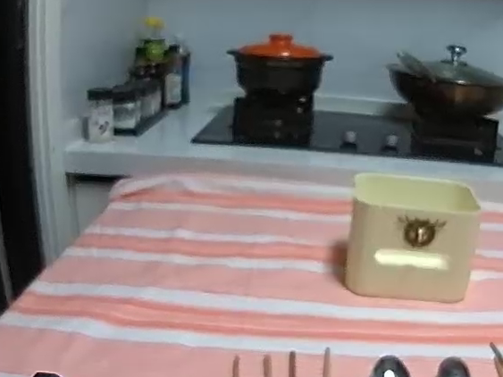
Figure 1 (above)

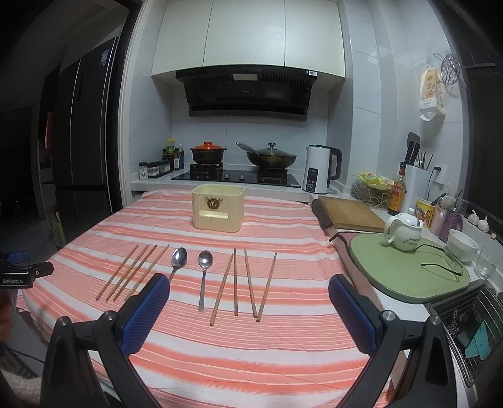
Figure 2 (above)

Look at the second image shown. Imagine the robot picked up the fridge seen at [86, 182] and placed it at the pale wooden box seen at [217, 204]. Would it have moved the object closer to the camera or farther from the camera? Closer.
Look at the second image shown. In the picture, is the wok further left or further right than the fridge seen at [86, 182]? Right.
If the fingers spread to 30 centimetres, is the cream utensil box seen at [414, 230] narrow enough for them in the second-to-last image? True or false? True.
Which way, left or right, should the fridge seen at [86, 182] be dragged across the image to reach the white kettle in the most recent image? Right.
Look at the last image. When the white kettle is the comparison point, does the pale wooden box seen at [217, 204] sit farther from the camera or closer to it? Farther.
